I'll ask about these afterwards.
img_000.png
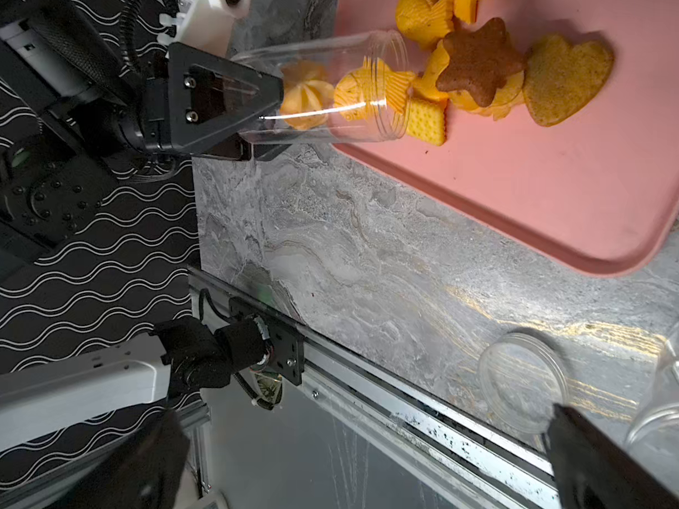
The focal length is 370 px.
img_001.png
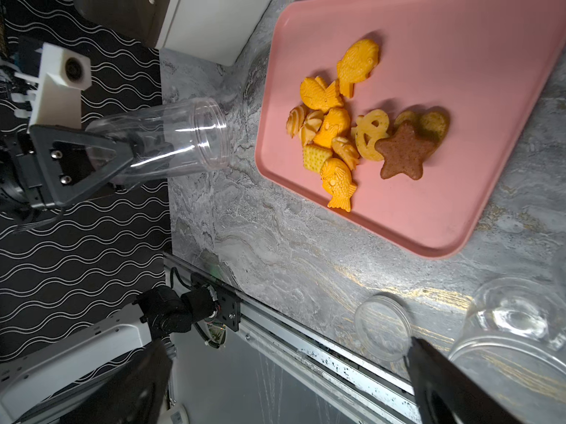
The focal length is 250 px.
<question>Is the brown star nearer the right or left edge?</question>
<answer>right</answer>
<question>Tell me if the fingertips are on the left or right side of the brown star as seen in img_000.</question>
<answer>left</answer>
